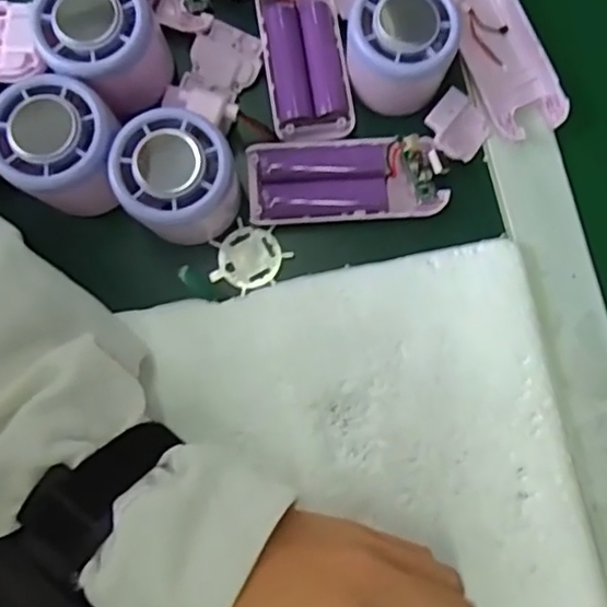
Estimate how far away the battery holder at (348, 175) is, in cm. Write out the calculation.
Opposite edges: (248, 181), (443, 170)
True size: about 10.3 cm
Size in the image = sqrt((443 - 248)^2 + (181 - 170)^2) = 195 px
Focal length: about 660 px
Depth = focal length * true size / size in the image = 660 * 10.3 / 195 = 34.9 cm
